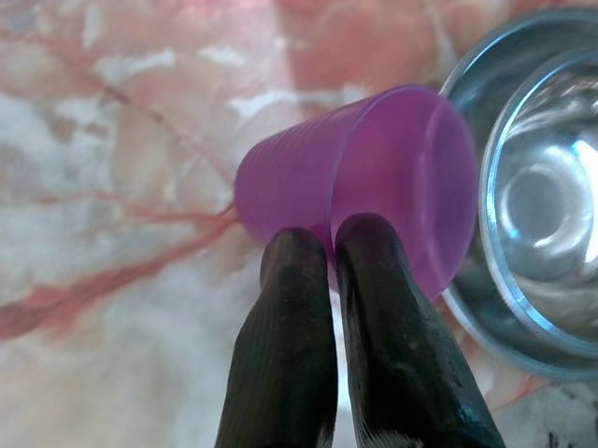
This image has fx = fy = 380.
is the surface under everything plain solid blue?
no, it's marbled white and reddish-pink
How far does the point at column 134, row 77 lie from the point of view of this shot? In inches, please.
7
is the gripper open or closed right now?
nearly closed, just a narrow gap
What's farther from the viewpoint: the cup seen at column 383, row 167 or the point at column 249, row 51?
point at column 249, row 51
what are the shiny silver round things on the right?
metal bowls, one inside the other
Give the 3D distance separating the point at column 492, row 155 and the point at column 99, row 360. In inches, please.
8
